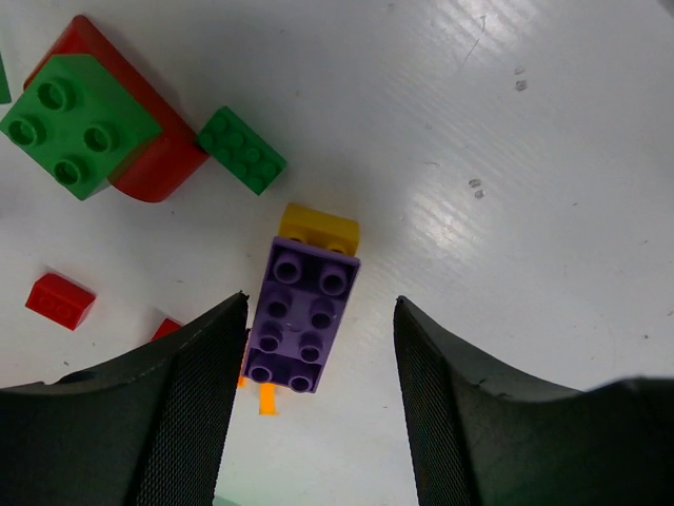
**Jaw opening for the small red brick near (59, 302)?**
about 26 mm

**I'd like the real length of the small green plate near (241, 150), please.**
about 31 mm

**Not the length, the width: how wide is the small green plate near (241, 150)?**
about 17 mm

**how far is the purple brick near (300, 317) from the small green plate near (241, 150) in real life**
about 66 mm

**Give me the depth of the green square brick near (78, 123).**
about 123 mm

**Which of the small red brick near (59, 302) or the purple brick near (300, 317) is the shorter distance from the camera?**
the purple brick

